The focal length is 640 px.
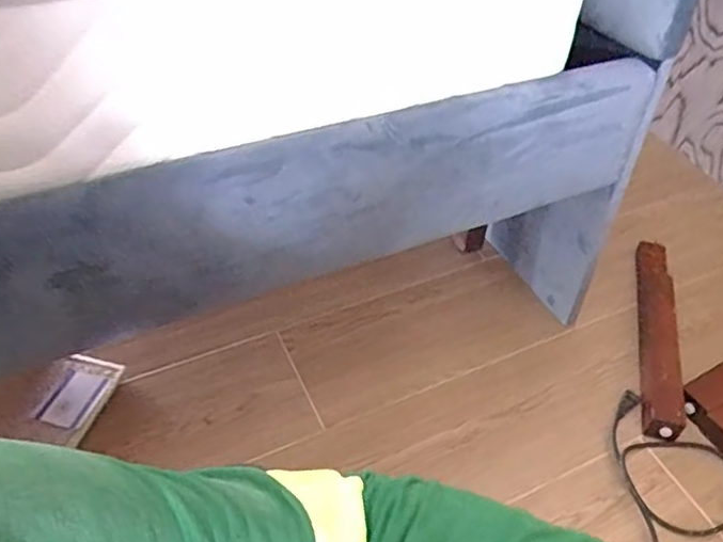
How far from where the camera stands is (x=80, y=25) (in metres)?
0.51

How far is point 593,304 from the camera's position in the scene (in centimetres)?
108.3

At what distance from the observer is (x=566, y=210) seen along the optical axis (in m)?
0.91

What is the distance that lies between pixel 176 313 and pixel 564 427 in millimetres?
586

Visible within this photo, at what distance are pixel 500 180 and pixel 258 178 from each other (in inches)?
10.22

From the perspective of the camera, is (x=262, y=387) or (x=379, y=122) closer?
(x=379, y=122)

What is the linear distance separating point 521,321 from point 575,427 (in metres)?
0.20

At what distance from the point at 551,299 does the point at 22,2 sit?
2.788 ft

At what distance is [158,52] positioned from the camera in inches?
23.25

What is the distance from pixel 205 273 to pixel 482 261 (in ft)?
2.19

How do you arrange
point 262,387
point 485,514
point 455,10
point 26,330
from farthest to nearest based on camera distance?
1. point 262,387
2. point 455,10
3. point 26,330
4. point 485,514

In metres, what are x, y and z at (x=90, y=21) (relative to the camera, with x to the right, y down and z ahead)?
(-0.209, -0.193, 0.504)

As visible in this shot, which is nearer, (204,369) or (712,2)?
(204,369)

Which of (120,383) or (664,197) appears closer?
(120,383)

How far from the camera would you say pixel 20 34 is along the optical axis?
18.25 inches

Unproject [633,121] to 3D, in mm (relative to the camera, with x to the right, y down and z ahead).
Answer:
(321, -177, 735)

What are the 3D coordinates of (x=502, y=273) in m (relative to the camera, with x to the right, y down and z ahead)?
(0.253, 0.005, 1.131)

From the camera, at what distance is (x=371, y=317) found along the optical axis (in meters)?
1.04

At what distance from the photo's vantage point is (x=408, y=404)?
92.4cm

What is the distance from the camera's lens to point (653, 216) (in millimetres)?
1259

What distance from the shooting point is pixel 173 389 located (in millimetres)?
954

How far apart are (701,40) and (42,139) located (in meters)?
1.38

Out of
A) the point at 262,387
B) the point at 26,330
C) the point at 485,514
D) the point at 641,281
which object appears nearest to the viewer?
the point at 485,514
